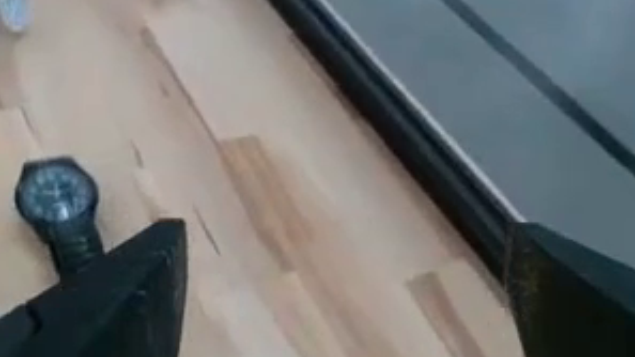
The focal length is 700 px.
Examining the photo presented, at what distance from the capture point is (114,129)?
374 mm

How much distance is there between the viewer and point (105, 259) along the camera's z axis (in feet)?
0.293

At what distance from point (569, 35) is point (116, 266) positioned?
2.478m

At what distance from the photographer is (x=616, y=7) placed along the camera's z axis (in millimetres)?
2568

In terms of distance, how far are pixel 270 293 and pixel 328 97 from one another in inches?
6.06

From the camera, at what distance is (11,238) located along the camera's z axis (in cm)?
31.3

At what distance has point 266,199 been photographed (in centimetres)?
36.5

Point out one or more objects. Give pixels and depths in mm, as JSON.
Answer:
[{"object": "black watch", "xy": [60, 206], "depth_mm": 313}]

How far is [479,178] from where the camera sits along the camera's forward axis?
0.390 metres

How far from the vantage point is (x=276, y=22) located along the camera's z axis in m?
0.480

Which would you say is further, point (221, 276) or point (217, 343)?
point (221, 276)

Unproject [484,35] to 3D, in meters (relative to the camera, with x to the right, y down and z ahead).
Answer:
(0.531, -0.461, 2.231)

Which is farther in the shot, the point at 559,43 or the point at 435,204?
the point at 559,43

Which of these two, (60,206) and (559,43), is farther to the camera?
(559,43)

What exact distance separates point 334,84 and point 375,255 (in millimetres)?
135

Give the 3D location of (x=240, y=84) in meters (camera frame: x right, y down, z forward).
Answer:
(-0.048, -0.058, 0.424)

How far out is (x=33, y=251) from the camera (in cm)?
31.1

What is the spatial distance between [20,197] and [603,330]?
28.4 cm
